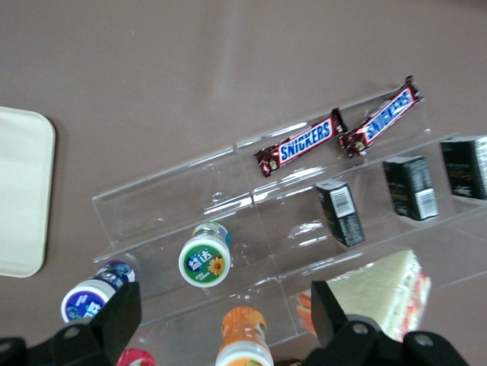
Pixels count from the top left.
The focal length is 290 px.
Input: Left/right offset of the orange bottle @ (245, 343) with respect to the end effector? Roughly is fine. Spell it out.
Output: right: eight millimetres
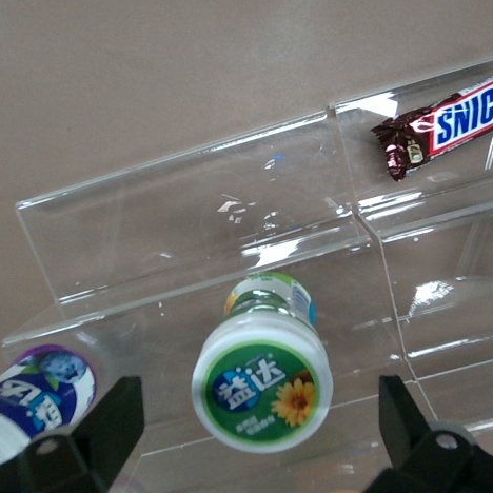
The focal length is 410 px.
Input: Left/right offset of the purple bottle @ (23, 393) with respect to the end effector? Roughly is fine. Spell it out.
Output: left: one hundred twenty millimetres
